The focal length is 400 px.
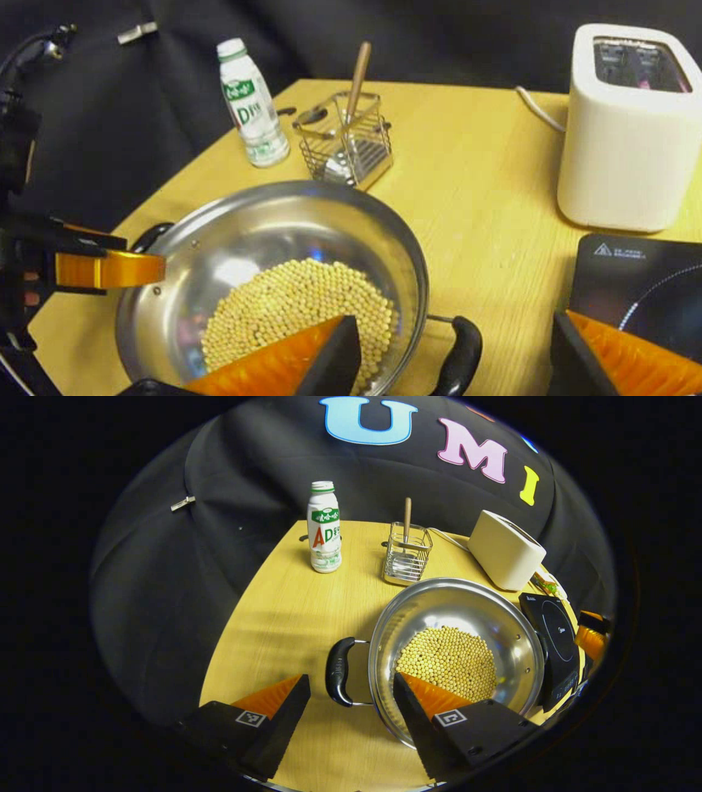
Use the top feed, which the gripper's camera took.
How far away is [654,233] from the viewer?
0.307 metres

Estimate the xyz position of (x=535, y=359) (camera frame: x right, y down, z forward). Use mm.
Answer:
(133, 149, 260)

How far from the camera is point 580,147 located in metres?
0.298

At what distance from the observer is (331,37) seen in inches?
29.68

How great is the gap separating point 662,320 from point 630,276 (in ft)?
0.170

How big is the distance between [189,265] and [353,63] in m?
0.606

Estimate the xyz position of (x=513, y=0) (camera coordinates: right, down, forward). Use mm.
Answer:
(270, -392, 565)

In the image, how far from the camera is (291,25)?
741 mm

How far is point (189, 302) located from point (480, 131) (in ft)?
1.481

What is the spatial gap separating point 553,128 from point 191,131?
84.3cm

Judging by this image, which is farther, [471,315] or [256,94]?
[256,94]

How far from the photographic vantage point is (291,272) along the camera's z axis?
14.33 inches

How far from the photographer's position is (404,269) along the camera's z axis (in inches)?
11.16

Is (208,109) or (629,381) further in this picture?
(208,109)

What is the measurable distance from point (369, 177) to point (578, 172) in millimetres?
246

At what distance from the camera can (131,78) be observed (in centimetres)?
82.1

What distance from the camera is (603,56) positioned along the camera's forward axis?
316 mm

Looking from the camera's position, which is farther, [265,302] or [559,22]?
[559,22]

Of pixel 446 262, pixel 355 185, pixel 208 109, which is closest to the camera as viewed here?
pixel 446 262

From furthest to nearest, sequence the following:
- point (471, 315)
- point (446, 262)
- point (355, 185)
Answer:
point (355, 185) > point (446, 262) > point (471, 315)

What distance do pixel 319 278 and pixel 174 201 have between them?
327 millimetres

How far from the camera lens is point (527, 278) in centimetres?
32.6

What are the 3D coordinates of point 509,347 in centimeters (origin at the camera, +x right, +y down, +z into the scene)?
(11.7, 14.0, 27.8)
